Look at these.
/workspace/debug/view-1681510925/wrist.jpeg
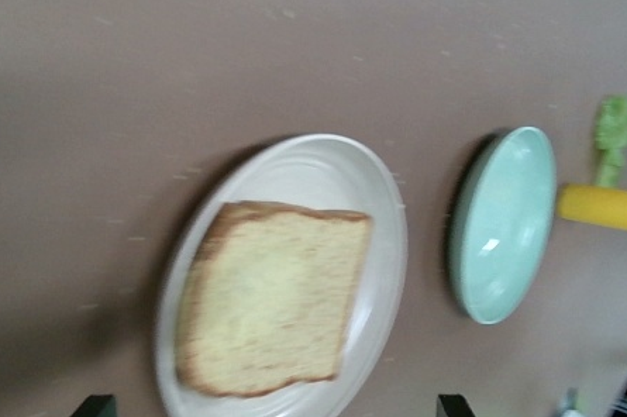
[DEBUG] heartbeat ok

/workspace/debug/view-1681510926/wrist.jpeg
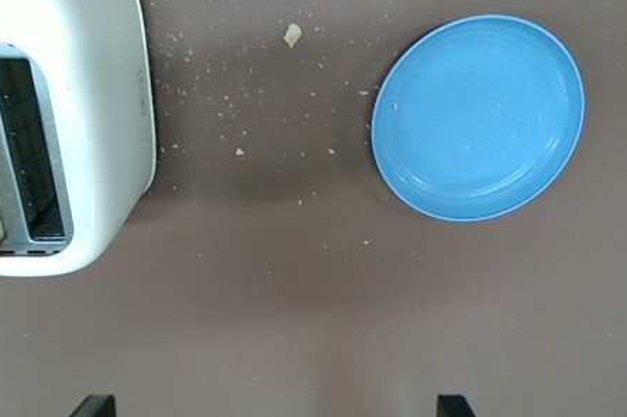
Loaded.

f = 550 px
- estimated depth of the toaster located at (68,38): 33.1 cm
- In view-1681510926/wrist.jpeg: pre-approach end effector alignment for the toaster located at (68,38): left by 14.0 cm; up by 14.6 cm
